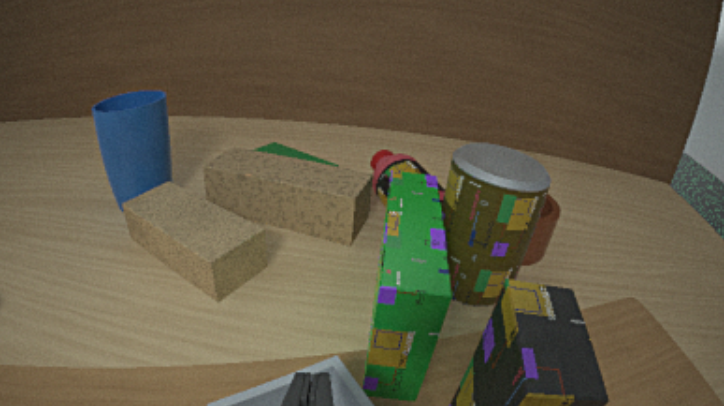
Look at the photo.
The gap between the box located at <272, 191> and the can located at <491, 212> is 0.070m.
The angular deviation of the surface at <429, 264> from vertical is 90 deg.
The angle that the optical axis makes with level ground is 29 deg.
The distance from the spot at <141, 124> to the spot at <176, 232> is 0.124m.
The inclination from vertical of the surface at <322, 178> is 90 deg.
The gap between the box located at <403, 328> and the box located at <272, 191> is 0.036m.
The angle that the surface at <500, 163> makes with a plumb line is 90 deg.
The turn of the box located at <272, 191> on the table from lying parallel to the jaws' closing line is 19 deg.
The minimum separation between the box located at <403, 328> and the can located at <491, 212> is 0.009m.
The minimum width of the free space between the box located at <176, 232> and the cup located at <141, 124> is 0.021m.
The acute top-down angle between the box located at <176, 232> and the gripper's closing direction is 34 deg.
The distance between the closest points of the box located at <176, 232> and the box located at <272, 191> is 0.029m.
